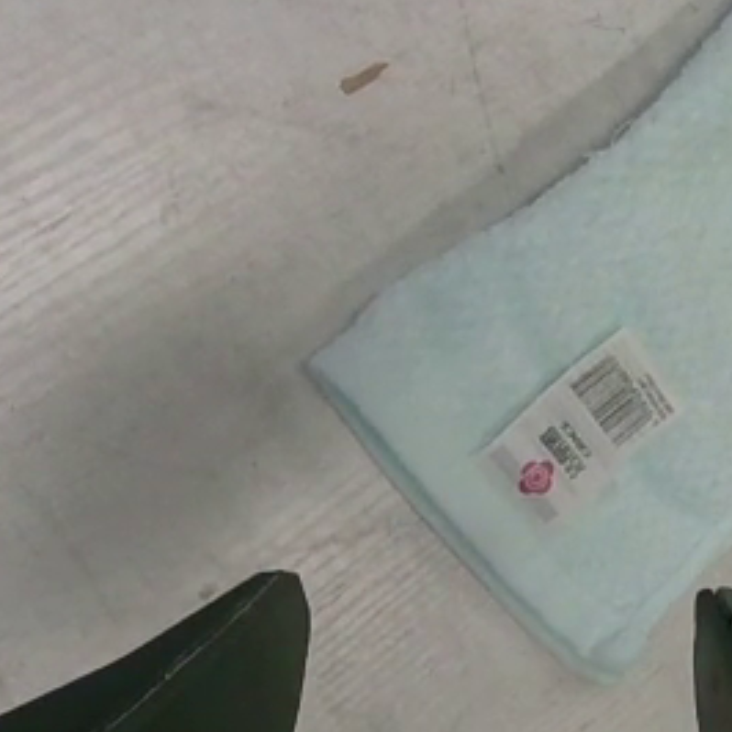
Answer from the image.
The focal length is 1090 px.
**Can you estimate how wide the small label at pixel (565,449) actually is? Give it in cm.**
Approximately 2.8 cm

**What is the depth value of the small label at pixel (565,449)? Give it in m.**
Approximately 0.277 m

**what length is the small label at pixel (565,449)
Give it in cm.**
Approximately 5.0 cm

